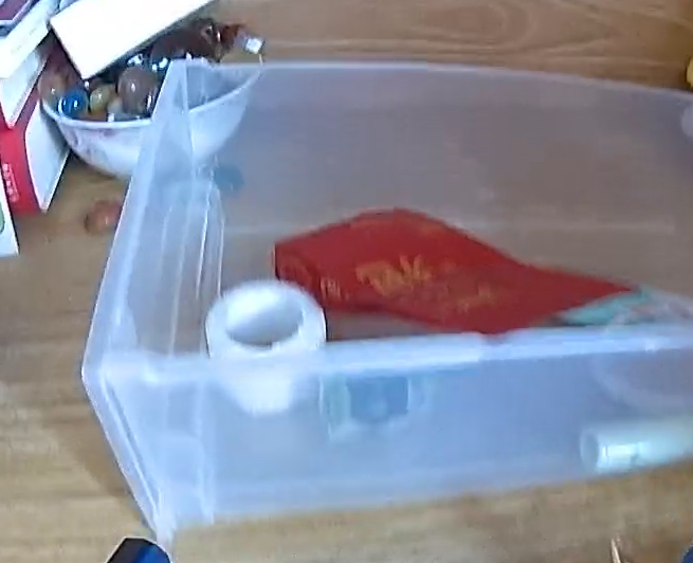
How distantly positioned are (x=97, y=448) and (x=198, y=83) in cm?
14.5

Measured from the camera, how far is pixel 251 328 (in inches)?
8.39

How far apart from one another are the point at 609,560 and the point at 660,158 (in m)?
0.204

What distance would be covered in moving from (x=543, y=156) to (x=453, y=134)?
0.152ft

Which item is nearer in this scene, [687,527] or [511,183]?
[687,527]

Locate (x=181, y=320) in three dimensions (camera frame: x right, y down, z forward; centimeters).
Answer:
(-5.5, 1.2, 21.3)

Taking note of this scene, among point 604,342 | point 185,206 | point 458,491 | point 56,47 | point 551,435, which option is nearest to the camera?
point 604,342

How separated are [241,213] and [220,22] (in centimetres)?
12.8

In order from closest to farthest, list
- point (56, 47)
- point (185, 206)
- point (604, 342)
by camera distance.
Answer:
point (604, 342) → point (185, 206) → point (56, 47)

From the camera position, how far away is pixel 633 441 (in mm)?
185

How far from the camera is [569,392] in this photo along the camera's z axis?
0.156 metres

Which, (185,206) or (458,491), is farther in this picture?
(185,206)

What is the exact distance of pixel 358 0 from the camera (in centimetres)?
34.6

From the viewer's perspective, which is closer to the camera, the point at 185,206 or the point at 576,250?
the point at 185,206

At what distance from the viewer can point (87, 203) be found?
0.307 metres

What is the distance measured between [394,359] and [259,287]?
8.9 centimetres

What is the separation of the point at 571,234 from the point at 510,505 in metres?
0.153

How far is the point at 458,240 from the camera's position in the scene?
0.220 metres

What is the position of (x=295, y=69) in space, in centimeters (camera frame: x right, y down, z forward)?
(-2.2, -8.5, 25.2)

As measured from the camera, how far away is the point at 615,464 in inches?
7.51

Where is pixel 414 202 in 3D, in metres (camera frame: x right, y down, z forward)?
(0.031, -0.037, 0.302)

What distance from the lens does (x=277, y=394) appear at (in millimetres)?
141

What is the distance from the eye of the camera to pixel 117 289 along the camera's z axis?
0.146 m
